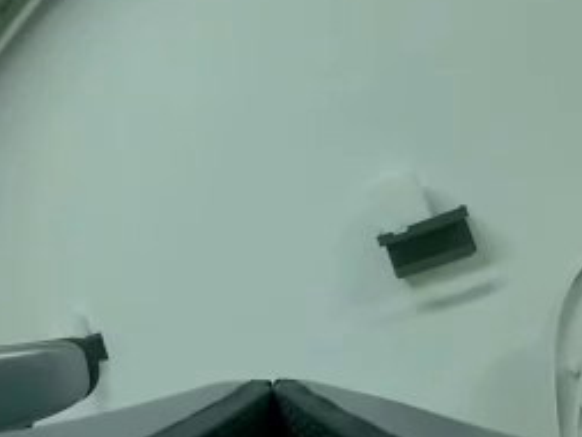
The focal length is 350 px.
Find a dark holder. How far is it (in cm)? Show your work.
Position in the image: (435, 242)
Endpoints: (391, 257), (471, 229)
Apparent size = √((471 − 391)² + (257 − 229)²) = 85 px
Actual size ≈ 17.4 cm
Distance = focal length × actual size ÷ apparent size = 350 × 17.4 ÷ 85 = 71.6 cm
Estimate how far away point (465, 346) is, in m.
0.646
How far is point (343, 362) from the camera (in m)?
0.756
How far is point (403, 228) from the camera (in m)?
0.617
